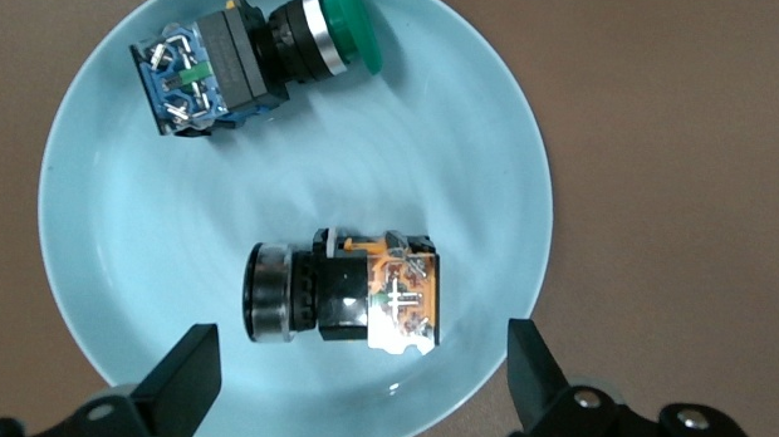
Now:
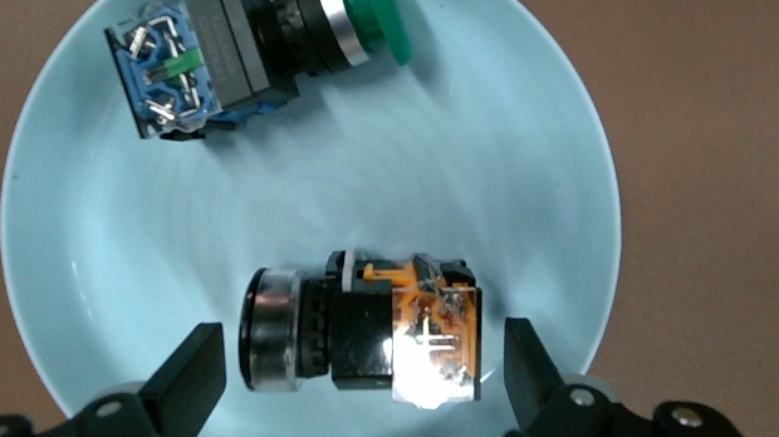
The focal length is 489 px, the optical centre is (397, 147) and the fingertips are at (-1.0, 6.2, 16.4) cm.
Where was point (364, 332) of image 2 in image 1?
[344, 290]
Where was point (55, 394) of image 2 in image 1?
[87, 354]
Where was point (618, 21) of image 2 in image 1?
[553, 38]
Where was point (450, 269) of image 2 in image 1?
[416, 241]
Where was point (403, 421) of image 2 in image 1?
[378, 370]
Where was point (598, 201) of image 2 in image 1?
[536, 187]
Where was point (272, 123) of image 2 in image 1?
[266, 123]
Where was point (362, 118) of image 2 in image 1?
[342, 118]
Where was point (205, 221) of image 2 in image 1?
[210, 205]
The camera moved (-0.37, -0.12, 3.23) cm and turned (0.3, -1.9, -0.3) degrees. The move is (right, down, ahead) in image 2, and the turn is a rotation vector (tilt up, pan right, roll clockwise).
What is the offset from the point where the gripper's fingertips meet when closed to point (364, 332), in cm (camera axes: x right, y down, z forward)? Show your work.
Match in image 1: (344, 290)
Lens distortion: small
Without the rotation = (344, 290) rotated by (-0.3, 1.9, 0.3) degrees = (360, 292)
Disparity in y = 292 - 332 = -40 px
Pixels from centre = 292 - 147 = 145 px
Depth = (focal length · move down - pixels from centre · move ahead) / disparity = (489 · (-0.12) - 145 · 3.23) / (-40) = (-58.68 - 468.35) / (-40) = -527.03 / (-40) = 13.2 cm
Right of the camera = (x - centre x) · depth / focal length = (364 - 397) · 13.2 / 489 = -0.9 cm
Down from the camera = (y - centre y) · depth / focal length = (332 - 147) · 13.2 / 489 = 5.0 cm
Offset = (right, down, depth) - fingertips = (-0.9, 5.0, 13.2) - (-1.0, 6.2, 16.4) = (0.1, -1.2, -3.2) cm
Is that point where the fingertips would close? maybe
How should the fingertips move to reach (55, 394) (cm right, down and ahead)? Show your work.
Match in image 1: (87, 354)
Lens distortion: small
Without the rotation = (87, 354) rotated by (-0.3, 1.9, 0.3) degrees = (108, 351)
Disparity in x = 108 - 55 = 53 px
Pixels from centre = 108 - 397 = -289 px
Depth = (focal length · move right - pixels from centre · move ahead) / disparity = (489 · (-0.37) - (-289) · 3.23) / 53 = (-180.93 - (-933.47)) / 53 = 752.54 / 53 = 14.2 cm
Right of the camera = (x - centre x) · depth / focal length = (55 - 397) · 14.2 / 489 = -9.9 cm
Down from the camera = (y - centre y) · depth / focal length = (394 - 147) · 14.2 / 489 = 7.2 cm
Offset = (right, down, depth) - fingertips = (-9.9, 7.2, 14.2) - (-1.0, 6.2, 16.4) = (-8.9, 1.0, -2.2) cm
Is that point where the fingertips would close? no
